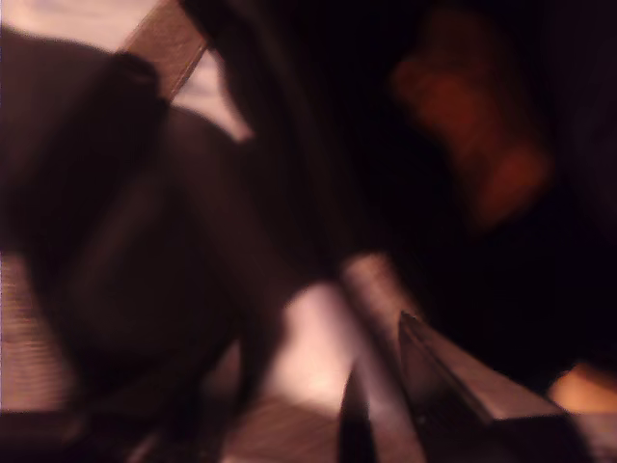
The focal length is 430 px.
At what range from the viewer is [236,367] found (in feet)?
0.383

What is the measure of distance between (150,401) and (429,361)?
0.201 ft

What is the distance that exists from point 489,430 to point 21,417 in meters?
0.073

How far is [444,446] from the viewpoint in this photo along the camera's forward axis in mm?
97

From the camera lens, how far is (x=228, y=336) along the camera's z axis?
110mm

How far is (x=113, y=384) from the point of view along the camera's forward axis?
0.430 ft

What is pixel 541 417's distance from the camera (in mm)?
67

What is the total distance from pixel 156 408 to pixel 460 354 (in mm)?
66

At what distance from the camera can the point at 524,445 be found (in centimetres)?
6.7

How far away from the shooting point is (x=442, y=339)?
11.0 cm

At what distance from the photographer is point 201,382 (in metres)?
0.092

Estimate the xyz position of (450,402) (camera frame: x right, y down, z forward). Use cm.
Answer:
(2.9, 3.6, 9.3)

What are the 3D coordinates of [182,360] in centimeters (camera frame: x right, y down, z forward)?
(-3.0, 2.8, 9.8)

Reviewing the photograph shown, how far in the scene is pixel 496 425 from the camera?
0.075 m

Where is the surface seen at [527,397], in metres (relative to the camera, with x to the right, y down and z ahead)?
(0.041, 0.031, 0.084)
